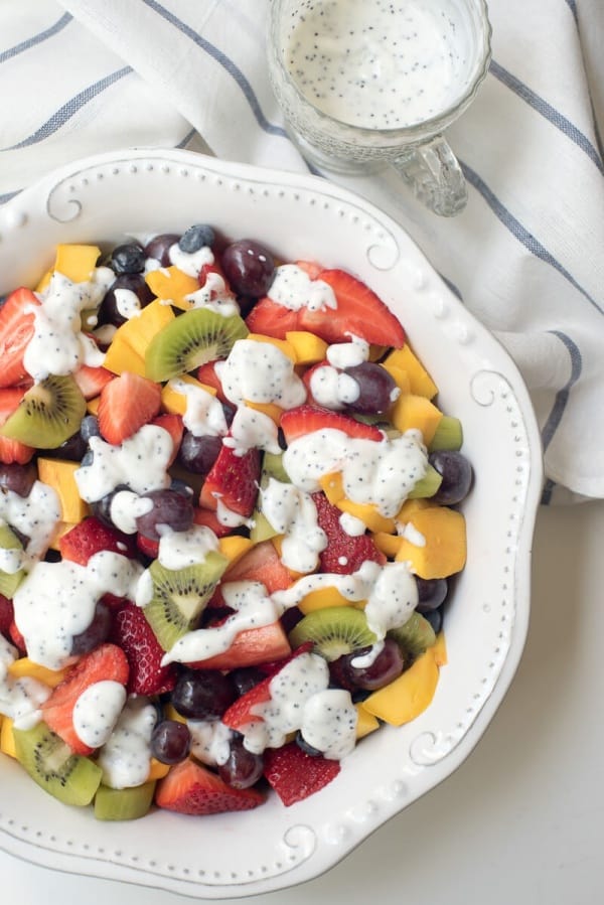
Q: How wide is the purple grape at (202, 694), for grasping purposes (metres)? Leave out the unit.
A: 0.021
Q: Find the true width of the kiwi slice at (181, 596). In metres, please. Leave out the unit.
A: 0.021
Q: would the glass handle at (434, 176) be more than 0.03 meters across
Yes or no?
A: no
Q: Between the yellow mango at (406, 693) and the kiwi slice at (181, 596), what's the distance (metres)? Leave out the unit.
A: 0.085
